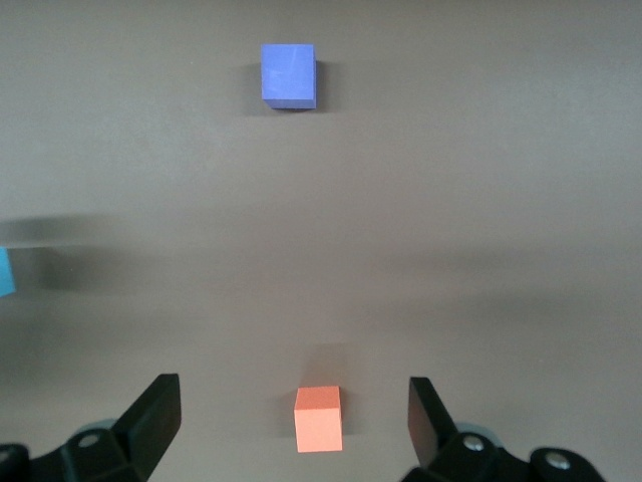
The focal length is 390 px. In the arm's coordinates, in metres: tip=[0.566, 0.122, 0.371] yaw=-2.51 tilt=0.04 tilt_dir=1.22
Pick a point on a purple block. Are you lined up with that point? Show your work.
Purple block: at (288, 75)
Where the gripper would land: (322, 248)
Error right in the picture ≈ -0.033 m
Error up in the picture ≈ 0.209 m
Picture right, in the arm's axes = (cos(yaw), sin(yaw)) = (cos(-2.51), sin(-2.51)) = (-0.807, -0.590)
Picture up, in the arm's axes = (-sin(yaw), cos(yaw)) = (0.590, -0.807)
Move = error right × picture right + error up × picture up = -0.033 × (-0.807, -0.590) + 0.209 × (0.590, -0.807) = (0.150, -0.149) m
Goal = tip + move = (0.566, 0.122) + (0.150, -0.149) = (0.716, -0.027) m
Distance to move = √(0.150² + (-0.149)²) = 0.211 m
Lined up (within 0.02 m)? 0.211 ≥ 0.02, so no
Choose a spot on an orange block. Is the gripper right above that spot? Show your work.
Orange block: at (318, 418)
Where the gripper would land: (322, 248)
Error right in the picture ≈ -0.007 m
Error up in the picture ≈ -0.219 m
Picture right, in the arm's axes = (cos(yaw), sin(yaw)) = (cos(-2.51), sin(-2.51)) = (-0.807, -0.590)
Picture up, in the arm's axes = (-sin(yaw), cos(yaw)) = (0.590, -0.807)
Move = error right × picture right + error up × picture up = -0.007 × (-0.807, -0.590) + (-0.219) × (0.590, -0.807) = (-0.124, 0.181) m
Goal = tip + move = (0.566, 0.122) + (-0.124, 0.181) = (0.442, 0.303) m
Distance to move = √((-0.124)² + 0.181²) = 0.219 m
Lined up (within 0.02 m)? 0.219 ≥ 0.02, so no
